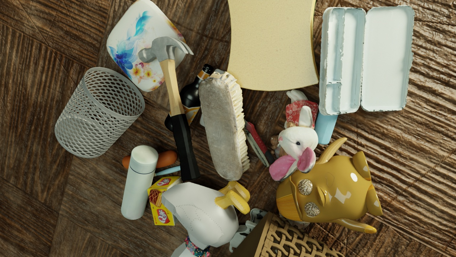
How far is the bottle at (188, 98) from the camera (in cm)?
78.1
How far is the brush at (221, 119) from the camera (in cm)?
73.2
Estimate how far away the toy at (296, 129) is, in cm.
68.1
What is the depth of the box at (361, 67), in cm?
64.2
